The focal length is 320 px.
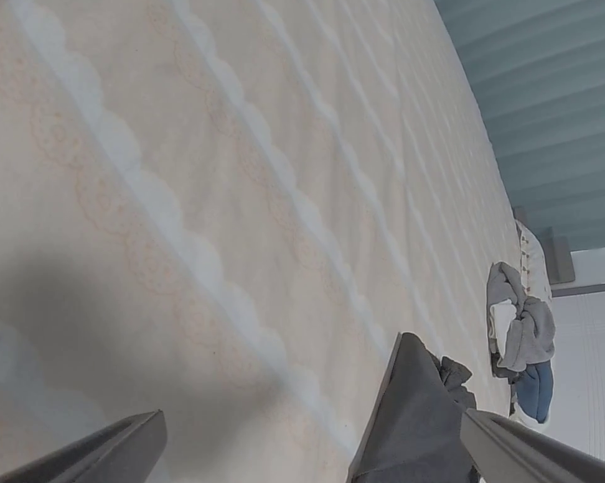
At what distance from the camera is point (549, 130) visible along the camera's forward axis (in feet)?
4.066

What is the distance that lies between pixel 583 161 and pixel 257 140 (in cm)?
178.3

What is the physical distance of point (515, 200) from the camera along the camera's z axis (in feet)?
5.166

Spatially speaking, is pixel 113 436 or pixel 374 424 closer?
pixel 113 436

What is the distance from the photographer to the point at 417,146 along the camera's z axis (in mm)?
371

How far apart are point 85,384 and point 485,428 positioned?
12.3 cm

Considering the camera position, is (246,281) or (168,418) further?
(246,281)

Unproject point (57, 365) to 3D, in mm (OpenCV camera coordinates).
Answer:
(-77, 37, 82)

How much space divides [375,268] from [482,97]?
147.4 centimetres

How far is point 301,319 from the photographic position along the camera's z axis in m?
0.173

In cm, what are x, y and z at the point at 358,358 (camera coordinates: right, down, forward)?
(3.8, 7.8, 20.7)

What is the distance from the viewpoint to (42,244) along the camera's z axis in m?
0.086

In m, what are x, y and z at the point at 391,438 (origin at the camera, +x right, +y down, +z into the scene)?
(0.060, 0.134, 0.192)

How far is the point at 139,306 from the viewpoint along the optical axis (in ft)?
0.356

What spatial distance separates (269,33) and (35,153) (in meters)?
0.166

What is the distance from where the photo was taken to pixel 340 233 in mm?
215

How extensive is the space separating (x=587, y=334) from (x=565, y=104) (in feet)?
3.396

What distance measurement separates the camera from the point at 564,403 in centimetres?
95.8

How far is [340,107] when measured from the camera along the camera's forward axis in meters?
0.247

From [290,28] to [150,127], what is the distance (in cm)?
15.2

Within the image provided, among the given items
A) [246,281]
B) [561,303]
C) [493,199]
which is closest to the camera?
[246,281]

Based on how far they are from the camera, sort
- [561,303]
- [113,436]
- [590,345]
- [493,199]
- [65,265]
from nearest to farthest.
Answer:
[113,436] < [65,265] < [493,199] < [590,345] < [561,303]

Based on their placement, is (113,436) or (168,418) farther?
(168,418)
